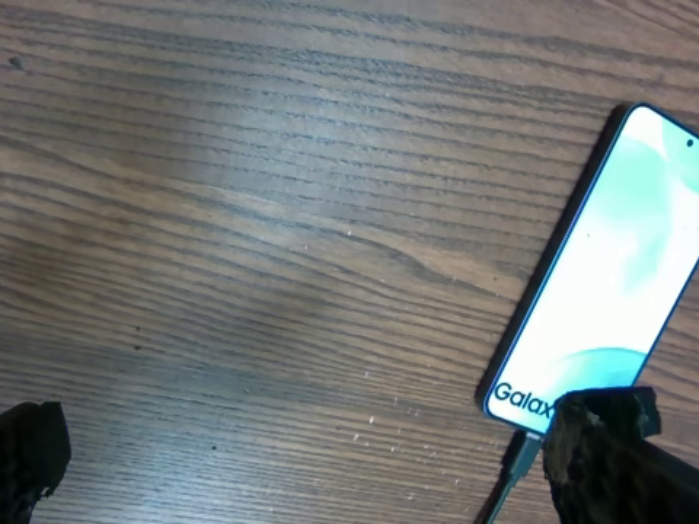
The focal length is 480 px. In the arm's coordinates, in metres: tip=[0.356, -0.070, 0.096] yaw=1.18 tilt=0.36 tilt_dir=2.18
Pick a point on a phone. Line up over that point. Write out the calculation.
Phone: pixel (657, 188)
Where the gripper would land: (232, 305)
Gap right in the image ≈ 0.194 m
Gap up in the image ≈ 0.051 m
Image right, in the arm's axes = (cos(yaw), sin(yaw)) = (cos(1.18), sin(1.18)) = (0.381, 0.925)
Image up, in the arm's axes = (-sin(yaw), cos(yaw)) = (-0.925, 0.381)
Move = gap right · image right + gap up · image up = 0.194 · (0.381, 0.925) + 0.051 · (-0.925, 0.381) = (0.027, 0.199) m
Goal = tip + move = (0.356, -0.070) + (0.027, 0.199) = (0.383, 0.129) m
Length of the move = √(0.027² + 0.199²) = 0.201 m
Lined up already (within 0.02 m)? 0.201 ≥ 0.02, so no
